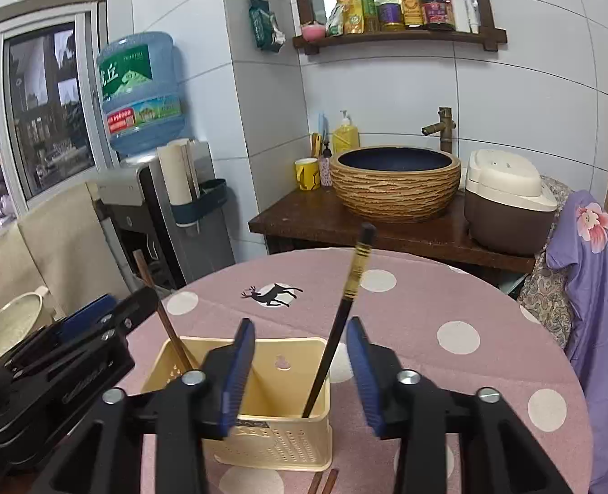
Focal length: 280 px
- Quick one: depth of the surface at (82, 243)? Answer in a sentence.
- That's 75.1 cm.
- Find the depth of the cream holder seen at (281, 438). Tell me briefly.
- About 16.7 cm.
- The surface at (289, 110) is how far from the camera? Tell me briefly.
- 92.9 cm from the camera.
